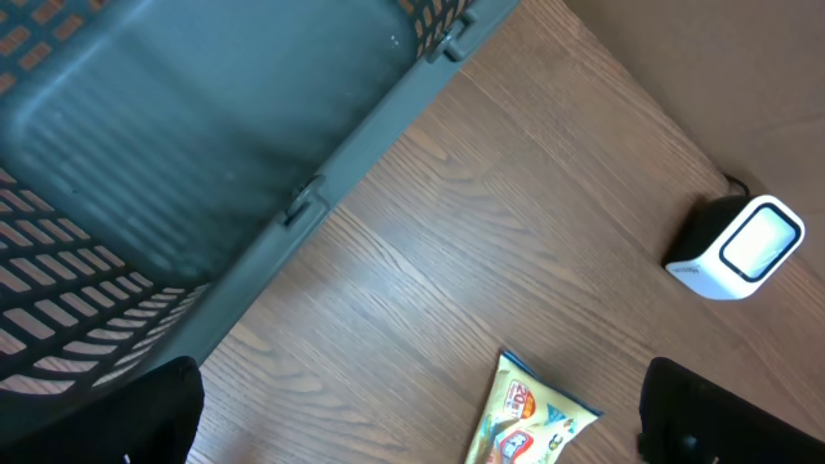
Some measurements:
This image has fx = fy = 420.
How far should you strafe to line up with the packet (cm)? Just the number. Use signs: + is right.

13.7

In the camera on the hand, the packet is how much up or down from the gripper center line (cm)? Just the number. Use signs: + is down.

32.8

In this picture, how far from the camera is the packet (cm)? Just the number.

47.7

